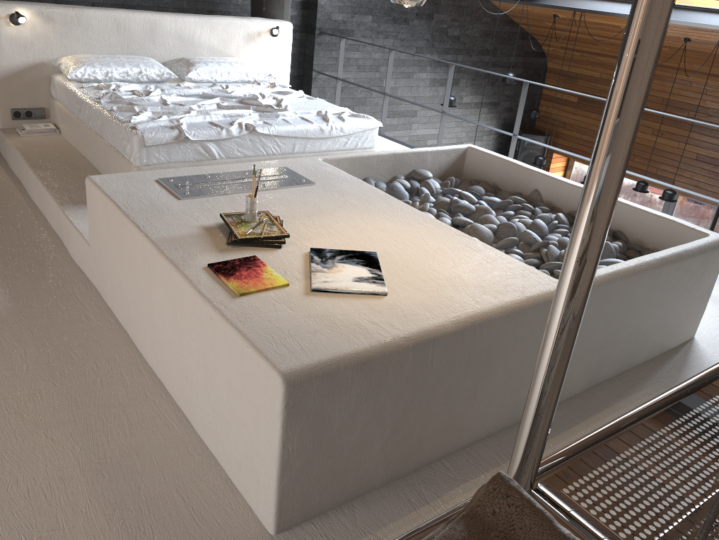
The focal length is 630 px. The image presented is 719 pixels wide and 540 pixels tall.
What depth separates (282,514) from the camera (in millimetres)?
1884

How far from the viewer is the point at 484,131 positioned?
33.4 ft

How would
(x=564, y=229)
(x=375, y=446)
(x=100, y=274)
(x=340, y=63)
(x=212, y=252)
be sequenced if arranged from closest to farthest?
(x=375, y=446) → (x=212, y=252) → (x=100, y=274) → (x=564, y=229) → (x=340, y=63)

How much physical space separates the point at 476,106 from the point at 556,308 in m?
9.88

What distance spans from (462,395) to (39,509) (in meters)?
1.39

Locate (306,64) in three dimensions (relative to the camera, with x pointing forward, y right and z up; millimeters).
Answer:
(7916, -670, 2599)

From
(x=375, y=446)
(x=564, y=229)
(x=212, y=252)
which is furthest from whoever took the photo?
(x=564, y=229)

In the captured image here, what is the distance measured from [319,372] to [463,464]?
2.76ft

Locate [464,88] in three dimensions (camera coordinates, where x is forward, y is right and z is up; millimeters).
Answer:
(9521, 1601, 2750)

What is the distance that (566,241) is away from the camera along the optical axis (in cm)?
327

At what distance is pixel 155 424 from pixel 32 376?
587 millimetres

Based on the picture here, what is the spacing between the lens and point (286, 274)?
222cm

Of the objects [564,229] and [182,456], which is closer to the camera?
[182,456]

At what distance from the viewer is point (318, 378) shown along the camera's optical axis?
174 centimetres

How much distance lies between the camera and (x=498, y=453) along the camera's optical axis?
7.73 feet

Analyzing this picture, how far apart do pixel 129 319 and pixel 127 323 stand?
5 centimetres

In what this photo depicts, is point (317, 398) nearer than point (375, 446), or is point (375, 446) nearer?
point (317, 398)

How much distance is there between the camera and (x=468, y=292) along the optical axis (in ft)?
7.36

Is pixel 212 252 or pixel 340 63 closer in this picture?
pixel 212 252

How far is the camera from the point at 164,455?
7.09ft

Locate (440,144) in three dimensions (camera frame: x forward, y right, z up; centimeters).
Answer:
(642, 83, 129)

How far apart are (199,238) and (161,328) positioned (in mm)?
370

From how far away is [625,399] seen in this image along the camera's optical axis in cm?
277
